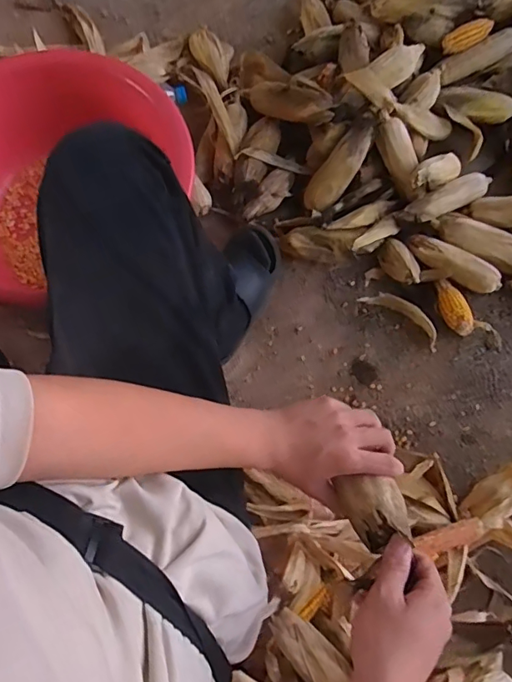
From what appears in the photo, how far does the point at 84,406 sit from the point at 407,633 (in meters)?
0.29

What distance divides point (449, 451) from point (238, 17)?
115.9cm

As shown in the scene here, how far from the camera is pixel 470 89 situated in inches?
43.76

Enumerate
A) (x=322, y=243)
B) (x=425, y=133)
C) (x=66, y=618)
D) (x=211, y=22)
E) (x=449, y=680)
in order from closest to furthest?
(x=66, y=618) → (x=449, y=680) → (x=322, y=243) → (x=425, y=133) → (x=211, y=22)

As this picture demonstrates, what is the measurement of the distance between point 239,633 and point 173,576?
8.7cm

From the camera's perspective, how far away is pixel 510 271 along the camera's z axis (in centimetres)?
101.1

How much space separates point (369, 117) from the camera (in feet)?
3.33

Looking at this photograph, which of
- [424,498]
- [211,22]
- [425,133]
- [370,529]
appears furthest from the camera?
[211,22]

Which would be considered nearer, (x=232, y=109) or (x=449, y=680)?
(x=449, y=680)

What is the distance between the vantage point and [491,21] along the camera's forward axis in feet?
3.56

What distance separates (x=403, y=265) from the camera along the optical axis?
100.3 cm

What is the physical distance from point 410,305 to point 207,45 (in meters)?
0.77

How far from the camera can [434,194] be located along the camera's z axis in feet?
3.33

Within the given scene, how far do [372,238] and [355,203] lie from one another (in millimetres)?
84

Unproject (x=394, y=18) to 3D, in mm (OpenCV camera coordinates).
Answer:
(309, -717, 1115)

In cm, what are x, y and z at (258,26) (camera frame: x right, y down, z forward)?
(0.5, -79.5, 126.6)

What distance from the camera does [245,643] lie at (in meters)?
0.42

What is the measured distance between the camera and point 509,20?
108.8cm

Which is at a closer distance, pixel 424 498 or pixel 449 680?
pixel 449 680

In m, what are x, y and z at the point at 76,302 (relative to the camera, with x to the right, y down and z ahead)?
(-0.170, -0.037, 0.474)

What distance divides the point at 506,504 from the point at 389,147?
717 millimetres

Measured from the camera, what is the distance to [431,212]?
3.325ft
